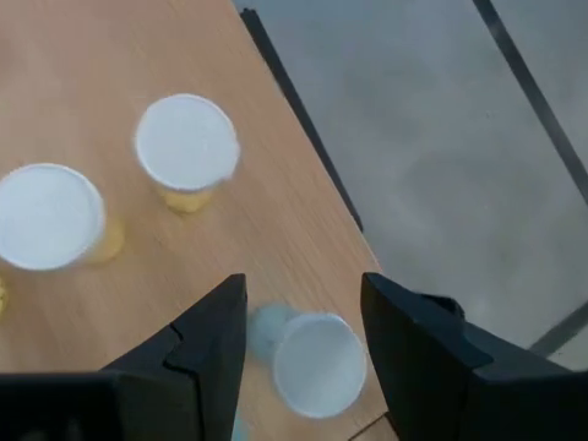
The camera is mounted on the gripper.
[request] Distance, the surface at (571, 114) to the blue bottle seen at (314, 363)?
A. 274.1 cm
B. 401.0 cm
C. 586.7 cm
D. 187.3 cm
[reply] D
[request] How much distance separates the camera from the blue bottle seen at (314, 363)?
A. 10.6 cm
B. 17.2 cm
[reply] A
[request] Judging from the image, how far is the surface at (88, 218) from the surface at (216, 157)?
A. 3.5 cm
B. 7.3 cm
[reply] A
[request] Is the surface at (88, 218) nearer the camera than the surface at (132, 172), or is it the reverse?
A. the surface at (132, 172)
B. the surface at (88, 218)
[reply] B
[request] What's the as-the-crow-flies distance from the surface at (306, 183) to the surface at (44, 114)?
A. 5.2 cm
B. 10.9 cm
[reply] B
